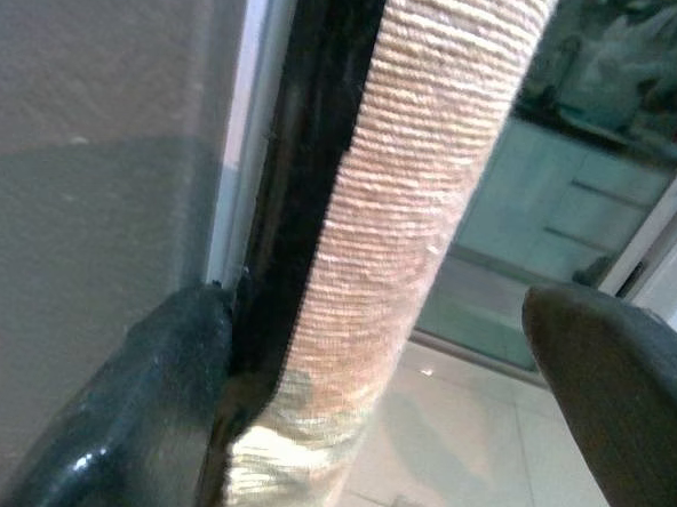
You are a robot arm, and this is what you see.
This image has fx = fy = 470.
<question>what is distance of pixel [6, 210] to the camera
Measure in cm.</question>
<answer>Approximately 9.2 cm.</answer>
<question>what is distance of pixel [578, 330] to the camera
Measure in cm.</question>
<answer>Approximately 8.3 cm.</answer>
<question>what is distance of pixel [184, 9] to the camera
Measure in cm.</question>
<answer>Approximately 8.2 cm.</answer>
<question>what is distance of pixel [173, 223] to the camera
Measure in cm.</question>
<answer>Approximately 8.8 cm.</answer>
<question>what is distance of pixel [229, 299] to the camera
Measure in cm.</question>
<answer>Approximately 9.7 cm.</answer>
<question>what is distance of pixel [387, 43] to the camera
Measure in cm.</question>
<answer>Approximately 6.4 cm.</answer>
